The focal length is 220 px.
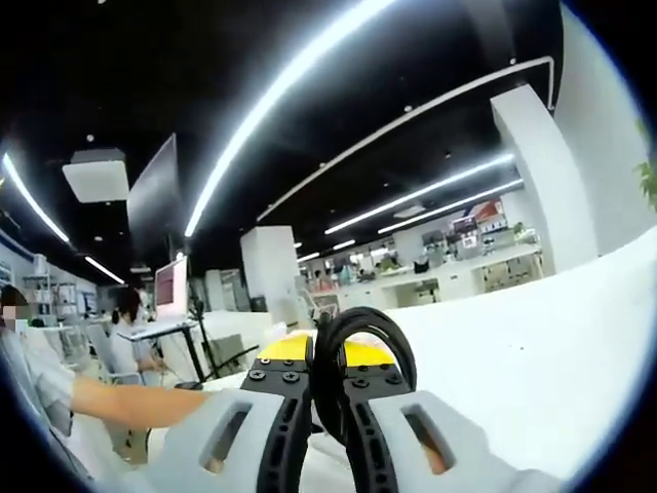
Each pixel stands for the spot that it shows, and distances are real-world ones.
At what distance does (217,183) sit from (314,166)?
1572 mm

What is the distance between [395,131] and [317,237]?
10.478 ft

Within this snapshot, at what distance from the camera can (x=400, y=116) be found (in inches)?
94.96

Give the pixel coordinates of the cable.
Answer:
[361, 334]

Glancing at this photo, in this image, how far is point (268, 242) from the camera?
187.88 inches

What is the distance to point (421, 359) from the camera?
0.440m

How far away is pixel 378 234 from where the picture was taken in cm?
499.7

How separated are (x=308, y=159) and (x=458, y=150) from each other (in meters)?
2.747

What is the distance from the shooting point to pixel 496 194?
357.9 cm

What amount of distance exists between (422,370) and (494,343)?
19.0cm

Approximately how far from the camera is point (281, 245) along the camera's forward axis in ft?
16.166

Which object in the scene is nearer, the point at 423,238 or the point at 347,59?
the point at 347,59

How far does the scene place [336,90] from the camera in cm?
200.0

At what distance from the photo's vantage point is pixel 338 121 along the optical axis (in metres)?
2.501

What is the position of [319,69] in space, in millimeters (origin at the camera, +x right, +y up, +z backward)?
(-73, 1794, -1676)

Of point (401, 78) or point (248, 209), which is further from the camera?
point (248, 209)

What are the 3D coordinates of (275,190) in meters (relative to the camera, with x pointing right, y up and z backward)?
(-0.955, 1.026, -3.887)

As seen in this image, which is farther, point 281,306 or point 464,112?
point 281,306
